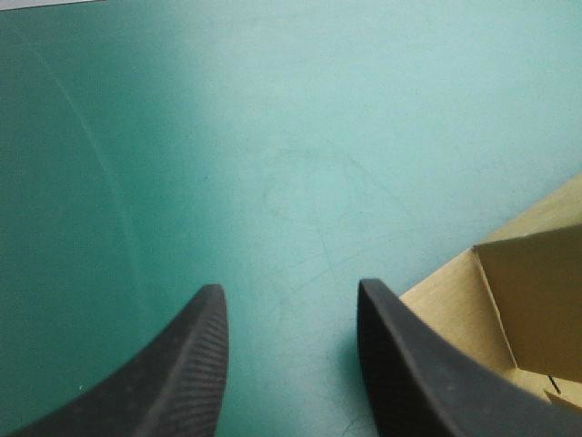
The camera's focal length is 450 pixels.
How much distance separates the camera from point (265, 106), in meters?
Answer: Roughly 0.447 m
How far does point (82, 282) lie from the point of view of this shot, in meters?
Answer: Roughly 0.355 m
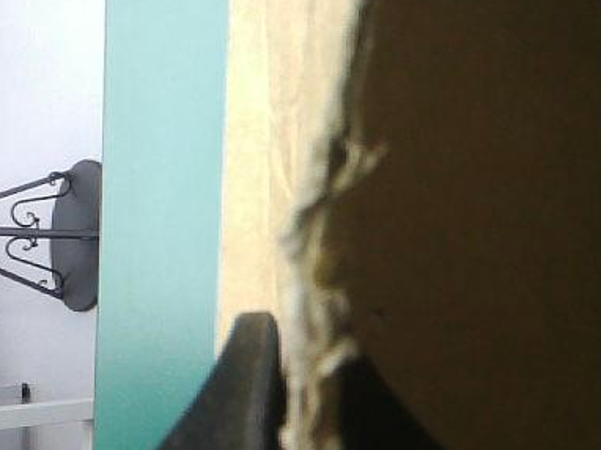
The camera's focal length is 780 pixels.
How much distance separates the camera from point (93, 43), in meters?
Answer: Roughly 2.927 m
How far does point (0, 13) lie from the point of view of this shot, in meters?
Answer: Roughly 3.546 m
